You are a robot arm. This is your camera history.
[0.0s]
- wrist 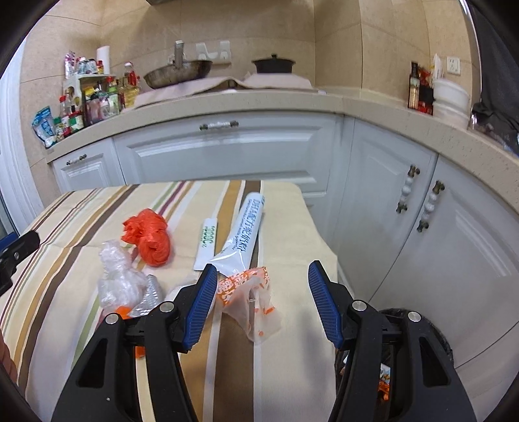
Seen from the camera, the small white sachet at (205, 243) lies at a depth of 0.231 m.
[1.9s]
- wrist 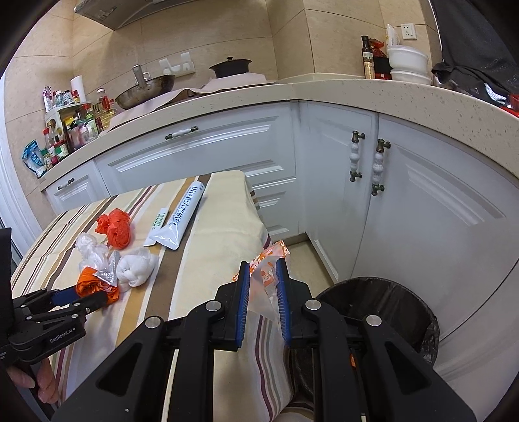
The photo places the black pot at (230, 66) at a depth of 0.686 m.
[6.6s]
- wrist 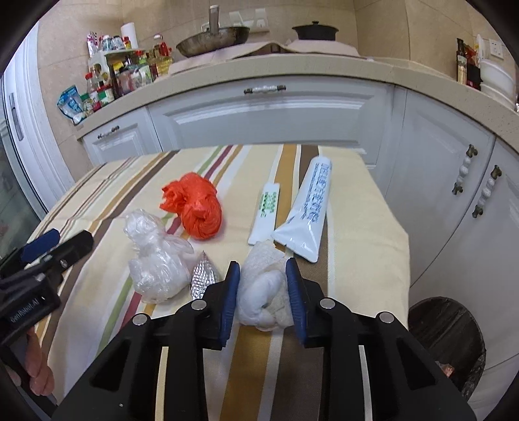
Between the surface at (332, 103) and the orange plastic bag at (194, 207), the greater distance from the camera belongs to the surface at (332, 103).
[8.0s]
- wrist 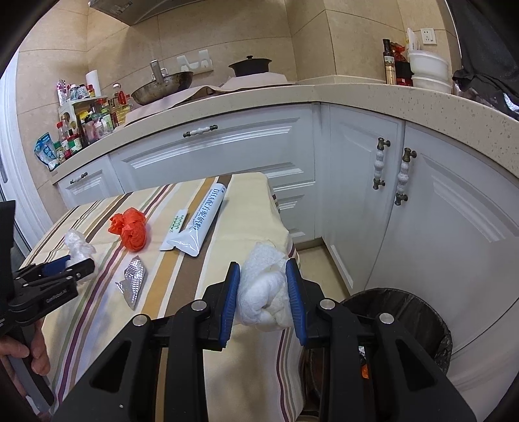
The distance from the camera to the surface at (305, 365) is 0.259 m.
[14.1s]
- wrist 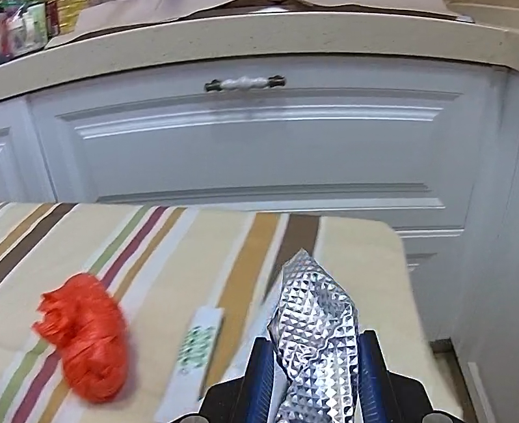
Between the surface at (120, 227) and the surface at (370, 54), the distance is 0.414 m.
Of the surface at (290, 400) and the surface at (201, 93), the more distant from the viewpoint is the surface at (201, 93).
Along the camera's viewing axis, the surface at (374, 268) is 0.296 m out.
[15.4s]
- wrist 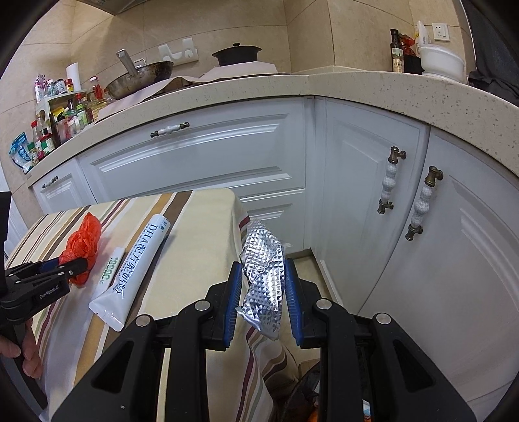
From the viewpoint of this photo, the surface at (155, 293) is 0.157 m away.
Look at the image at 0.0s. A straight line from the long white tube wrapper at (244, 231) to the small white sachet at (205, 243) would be 0.051 m long.
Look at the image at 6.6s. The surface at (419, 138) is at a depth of 0.383 m.
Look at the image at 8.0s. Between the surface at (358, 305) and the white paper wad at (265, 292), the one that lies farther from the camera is the surface at (358, 305).
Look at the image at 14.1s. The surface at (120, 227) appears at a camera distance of 0.383 m.
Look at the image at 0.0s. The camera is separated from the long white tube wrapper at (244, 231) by 0.227 m.
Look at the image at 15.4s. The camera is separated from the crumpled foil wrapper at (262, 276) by 0.110 m.
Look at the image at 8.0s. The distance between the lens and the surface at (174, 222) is 0.281 m.
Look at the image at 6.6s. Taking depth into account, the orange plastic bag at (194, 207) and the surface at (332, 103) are 0.541 m apart.
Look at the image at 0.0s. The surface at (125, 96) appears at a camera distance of 0.639 m.
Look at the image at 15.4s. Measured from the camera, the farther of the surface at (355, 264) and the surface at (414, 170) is the surface at (355, 264).
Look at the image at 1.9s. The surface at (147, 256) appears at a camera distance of 0.186 m.
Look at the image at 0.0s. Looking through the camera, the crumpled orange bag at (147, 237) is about 0.191 m away.
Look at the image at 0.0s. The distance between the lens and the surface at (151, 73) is 0.561 m.
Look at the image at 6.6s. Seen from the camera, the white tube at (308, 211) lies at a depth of 0.177 m.
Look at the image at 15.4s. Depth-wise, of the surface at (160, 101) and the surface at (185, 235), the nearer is the surface at (185, 235).
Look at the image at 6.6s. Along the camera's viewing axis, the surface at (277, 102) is 0.511 m out.
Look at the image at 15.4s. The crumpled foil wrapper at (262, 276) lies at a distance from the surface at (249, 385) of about 0.121 m.
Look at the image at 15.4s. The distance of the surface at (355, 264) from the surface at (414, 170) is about 0.310 m.
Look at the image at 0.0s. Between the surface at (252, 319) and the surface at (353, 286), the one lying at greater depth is the surface at (353, 286).
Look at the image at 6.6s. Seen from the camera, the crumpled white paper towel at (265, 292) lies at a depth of 0.108 m.
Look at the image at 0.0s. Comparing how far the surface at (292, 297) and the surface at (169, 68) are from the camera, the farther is the surface at (169, 68).
